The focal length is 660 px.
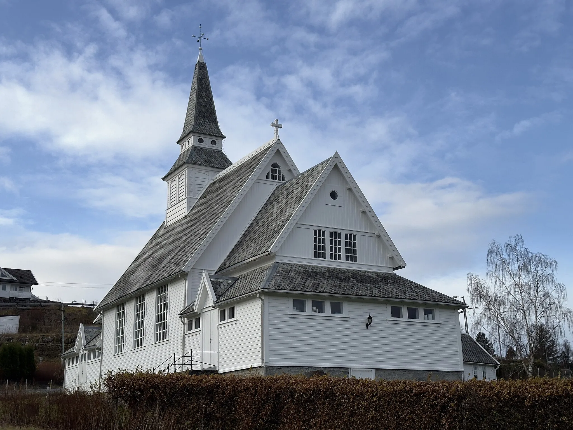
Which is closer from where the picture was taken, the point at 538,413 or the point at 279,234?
the point at 538,413

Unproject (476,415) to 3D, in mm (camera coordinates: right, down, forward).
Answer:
(3771, 3976, 13086)

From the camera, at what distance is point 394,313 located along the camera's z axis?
86.2 ft

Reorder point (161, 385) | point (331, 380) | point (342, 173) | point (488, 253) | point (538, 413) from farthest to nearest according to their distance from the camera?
point (488, 253) > point (342, 173) > point (161, 385) > point (331, 380) > point (538, 413)

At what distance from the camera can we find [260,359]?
908 inches

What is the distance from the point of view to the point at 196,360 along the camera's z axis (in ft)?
88.7

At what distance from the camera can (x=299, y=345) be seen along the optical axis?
23.9m

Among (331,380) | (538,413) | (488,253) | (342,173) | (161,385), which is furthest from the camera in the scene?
(488,253)

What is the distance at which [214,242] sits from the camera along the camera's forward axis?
30.1 meters

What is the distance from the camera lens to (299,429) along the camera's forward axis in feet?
52.1

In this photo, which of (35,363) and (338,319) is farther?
(35,363)

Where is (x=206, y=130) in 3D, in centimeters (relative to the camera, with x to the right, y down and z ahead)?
(-509, -536, 4191)

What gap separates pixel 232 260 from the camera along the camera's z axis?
29156mm

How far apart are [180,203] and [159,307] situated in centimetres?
930

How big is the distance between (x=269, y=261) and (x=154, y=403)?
8543mm

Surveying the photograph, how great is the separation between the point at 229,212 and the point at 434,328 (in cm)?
1055

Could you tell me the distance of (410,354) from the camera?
26.0 meters

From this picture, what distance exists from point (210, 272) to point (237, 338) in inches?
225

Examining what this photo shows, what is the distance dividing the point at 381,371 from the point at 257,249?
6906 millimetres

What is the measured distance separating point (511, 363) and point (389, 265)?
37051mm

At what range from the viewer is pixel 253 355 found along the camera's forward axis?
23.5 m

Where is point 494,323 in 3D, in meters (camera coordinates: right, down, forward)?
(13.88, 7.23, 44.09)

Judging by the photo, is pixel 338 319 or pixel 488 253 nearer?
pixel 338 319
